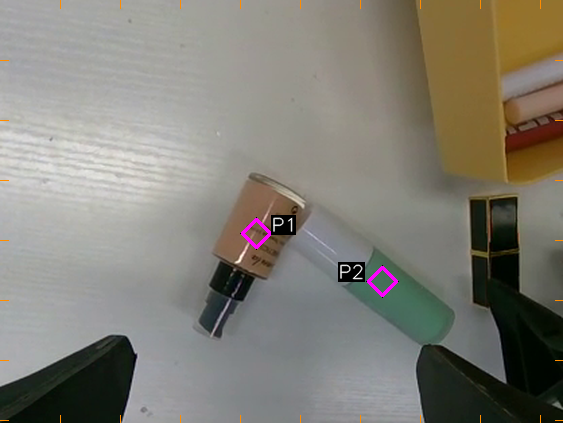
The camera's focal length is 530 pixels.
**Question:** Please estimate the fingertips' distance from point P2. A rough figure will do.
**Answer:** 0.18 meters

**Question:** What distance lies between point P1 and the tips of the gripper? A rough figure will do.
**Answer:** 0.15 meters

